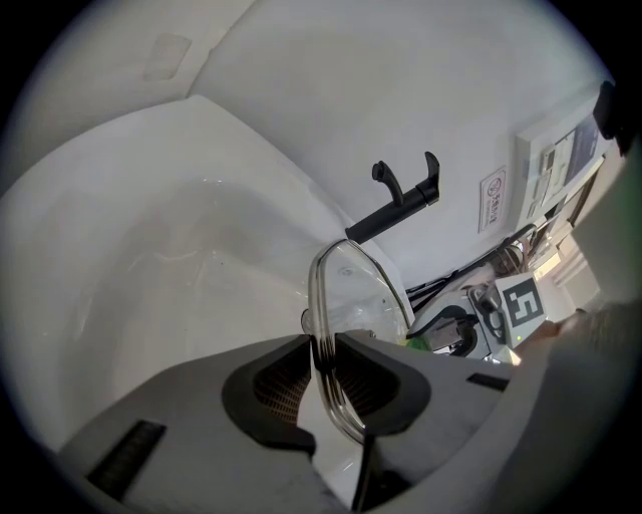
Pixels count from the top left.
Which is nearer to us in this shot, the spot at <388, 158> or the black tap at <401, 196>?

black tap at <401, 196>

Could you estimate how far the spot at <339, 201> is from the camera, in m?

0.326

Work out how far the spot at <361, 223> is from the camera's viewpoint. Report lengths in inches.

11.1

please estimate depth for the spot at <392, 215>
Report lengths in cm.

24.7

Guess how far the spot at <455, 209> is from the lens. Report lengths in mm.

358

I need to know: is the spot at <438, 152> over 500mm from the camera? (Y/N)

N.

